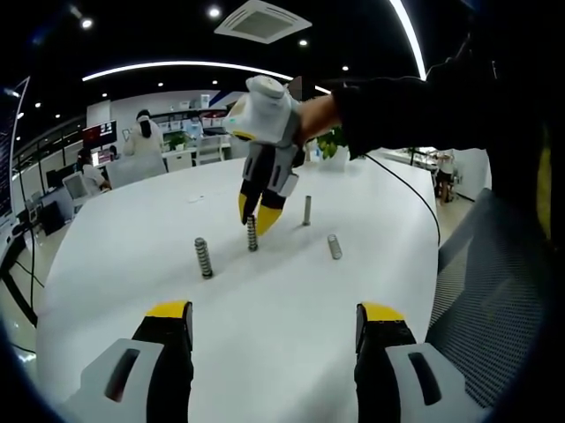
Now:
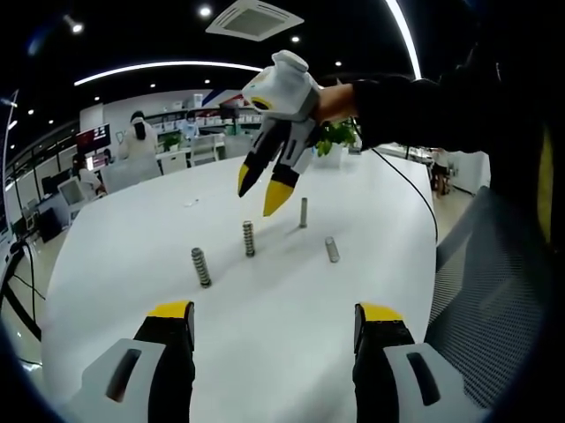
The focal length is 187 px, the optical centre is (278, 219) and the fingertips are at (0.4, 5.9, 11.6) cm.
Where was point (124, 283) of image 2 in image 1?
[126, 272]
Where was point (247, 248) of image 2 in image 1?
[250, 242]
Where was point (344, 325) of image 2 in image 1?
[345, 324]
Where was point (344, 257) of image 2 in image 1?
[347, 255]
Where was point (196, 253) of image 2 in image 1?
[199, 243]
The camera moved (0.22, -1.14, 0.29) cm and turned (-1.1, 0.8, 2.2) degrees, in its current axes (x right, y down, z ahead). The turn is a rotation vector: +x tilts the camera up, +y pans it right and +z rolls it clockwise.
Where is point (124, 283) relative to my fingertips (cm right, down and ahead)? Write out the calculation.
In image 1: (126, 272)
Lens distortion: too large to triangulate
Depth by eye ~ 20.9 cm
Right of the camera ~ -24.4 cm
Down from the camera ~ 10.2 cm
From the fingertips = (right, down, depth) - fingertips = (-24.4, 10.2, 20.9) - (0.4, 5.9, 11.6) = (-24.8, 4.3, 9.3) cm
Would closing now pinch that exact spot? no
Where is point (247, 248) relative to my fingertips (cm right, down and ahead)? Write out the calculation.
In image 1: (250, 242)
Lens distortion: small
With the camera's turn undone = (250, 242) rotated by (1.1, -0.8, -2.2) degrees = (248, 240)
Shift in y = 240 - 248 = -8 px, too small to triangulate
Depth by eye ~ 27.9 cm
Right of the camera = (x - centre x) * depth / focal length = (247 - 278) * 27.9 / 187 = -4.6 cm
Down from the camera = (y - centre y) * depth / focal length = (248 - 219) * 27.9 / 187 = 4.3 cm
From the fingertips = (right, down, depth) - fingertips = (-4.6, 4.3, 27.9) - (0.4, 5.9, 11.6) = (-5.0, -1.6, 16.3) cm
Would closing now pinch that exact spot? no
